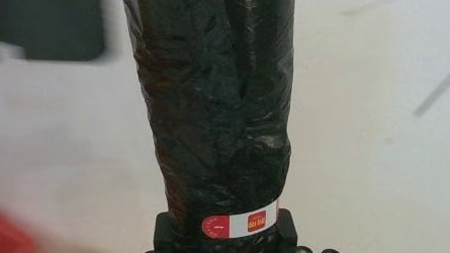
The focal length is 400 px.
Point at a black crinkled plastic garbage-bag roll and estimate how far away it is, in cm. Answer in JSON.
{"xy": [210, 12], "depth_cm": 10.1}
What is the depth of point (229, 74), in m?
0.11
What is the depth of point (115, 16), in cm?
29.0
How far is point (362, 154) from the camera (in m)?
0.28
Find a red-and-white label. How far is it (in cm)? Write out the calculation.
Location: (219, 227)
Edge pixels: (203, 232), (277, 214)
Size in pixels = √((277 − 203)² + (232 − 214)²) = 76 px
True size ≈ 2.8 cm
Depth = focal length × true size ÷ size in pixels = 400 × 2.8 ÷ 76 = 14.7 cm
